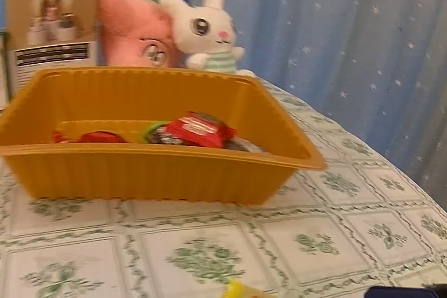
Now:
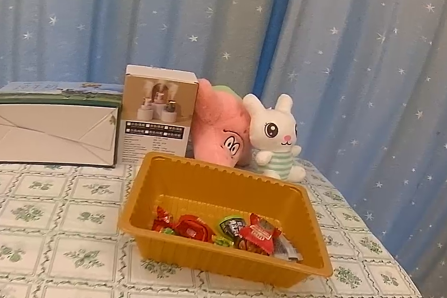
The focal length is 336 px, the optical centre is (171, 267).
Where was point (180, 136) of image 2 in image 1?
[85, 55]
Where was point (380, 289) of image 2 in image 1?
[385, 196]
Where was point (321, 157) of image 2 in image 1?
[271, 72]
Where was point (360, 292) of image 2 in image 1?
[362, 200]
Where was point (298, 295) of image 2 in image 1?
[279, 211]
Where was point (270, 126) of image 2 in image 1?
[199, 22]
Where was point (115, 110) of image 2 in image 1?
out of view
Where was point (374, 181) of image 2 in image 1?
[336, 91]
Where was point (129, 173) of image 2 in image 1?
hidden
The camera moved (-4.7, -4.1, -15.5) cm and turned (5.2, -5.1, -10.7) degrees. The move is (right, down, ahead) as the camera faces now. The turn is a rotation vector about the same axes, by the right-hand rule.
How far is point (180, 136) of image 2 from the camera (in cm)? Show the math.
Same point in image 1: (85, 55)
Lens distortion: too large to triangulate
Depth ≈ 59.4 cm
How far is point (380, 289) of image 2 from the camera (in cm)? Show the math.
Same point in image 1: (385, 196)
Lens distortion: too large to triangulate
Depth ≈ 46.8 cm
